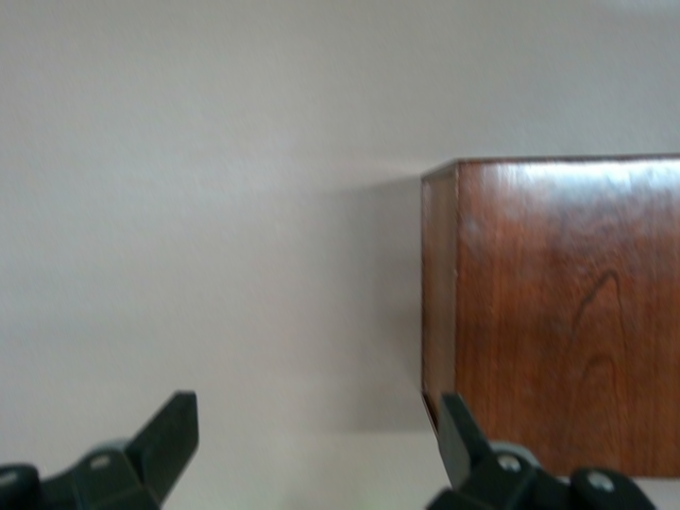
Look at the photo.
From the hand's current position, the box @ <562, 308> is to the right.
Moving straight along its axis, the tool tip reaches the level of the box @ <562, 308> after 25.7cm.
